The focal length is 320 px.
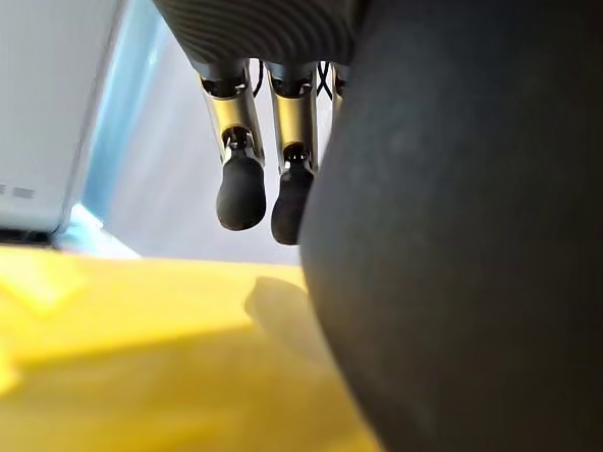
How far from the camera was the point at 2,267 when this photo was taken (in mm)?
132

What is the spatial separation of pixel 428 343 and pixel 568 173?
3.6 centimetres

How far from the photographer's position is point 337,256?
0.247 feet

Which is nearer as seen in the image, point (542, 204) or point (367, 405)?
point (542, 204)

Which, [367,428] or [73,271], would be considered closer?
[367,428]

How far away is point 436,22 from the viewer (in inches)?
2.17

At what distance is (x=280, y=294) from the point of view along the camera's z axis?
13.0cm

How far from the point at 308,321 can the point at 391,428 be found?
56mm

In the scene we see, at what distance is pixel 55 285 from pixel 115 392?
2.39 inches

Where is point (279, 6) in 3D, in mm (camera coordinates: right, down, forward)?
(-5, -51, 78)

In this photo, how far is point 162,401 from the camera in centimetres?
8.8

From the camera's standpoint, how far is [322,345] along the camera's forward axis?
0.105 meters

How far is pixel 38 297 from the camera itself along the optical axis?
119 mm

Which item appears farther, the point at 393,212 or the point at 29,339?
the point at 29,339

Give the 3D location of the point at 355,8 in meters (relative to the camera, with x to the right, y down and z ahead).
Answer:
(0.011, -0.045, 0.068)

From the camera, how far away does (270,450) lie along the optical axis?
0.264 feet

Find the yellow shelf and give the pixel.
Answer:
(134, 388)
